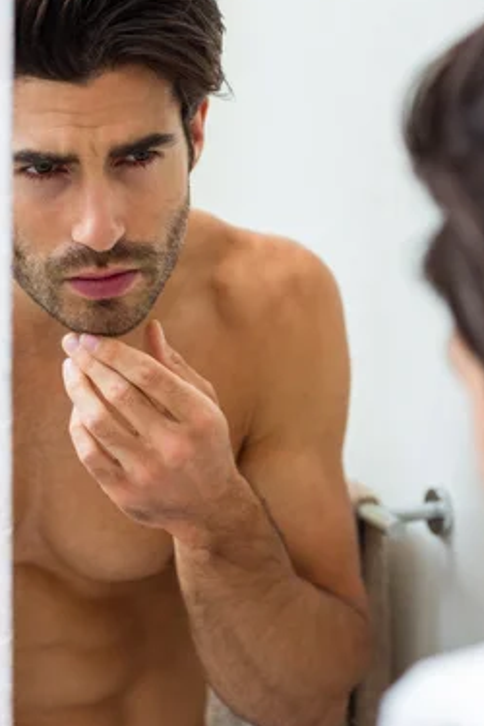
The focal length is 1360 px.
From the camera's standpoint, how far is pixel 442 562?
105 centimetres

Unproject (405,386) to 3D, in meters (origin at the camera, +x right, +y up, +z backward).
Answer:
(0.12, -0.02, -1.03)

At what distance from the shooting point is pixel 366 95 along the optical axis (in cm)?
99

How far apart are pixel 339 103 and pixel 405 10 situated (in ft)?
0.28

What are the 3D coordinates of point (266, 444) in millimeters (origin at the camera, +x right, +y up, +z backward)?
(18, -61, -1015)

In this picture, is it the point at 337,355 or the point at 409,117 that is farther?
the point at 337,355

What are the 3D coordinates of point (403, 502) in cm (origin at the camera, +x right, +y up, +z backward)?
(12, -11, -103)

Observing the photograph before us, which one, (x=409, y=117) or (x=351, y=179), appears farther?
(x=351, y=179)

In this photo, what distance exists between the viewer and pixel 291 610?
1.04 meters

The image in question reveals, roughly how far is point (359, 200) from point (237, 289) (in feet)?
0.37

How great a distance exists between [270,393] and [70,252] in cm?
18

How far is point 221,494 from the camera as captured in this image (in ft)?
3.31

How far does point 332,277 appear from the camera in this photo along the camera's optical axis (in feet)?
3.32

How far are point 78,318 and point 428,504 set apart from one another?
0.99 ft

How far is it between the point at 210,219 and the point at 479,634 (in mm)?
392

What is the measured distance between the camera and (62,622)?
101 centimetres

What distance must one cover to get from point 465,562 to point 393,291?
0.72 ft

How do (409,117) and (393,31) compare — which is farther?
(393,31)

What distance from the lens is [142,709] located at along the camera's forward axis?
3.38ft

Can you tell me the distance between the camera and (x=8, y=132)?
3.10 ft

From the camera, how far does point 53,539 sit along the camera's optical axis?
993 millimetres
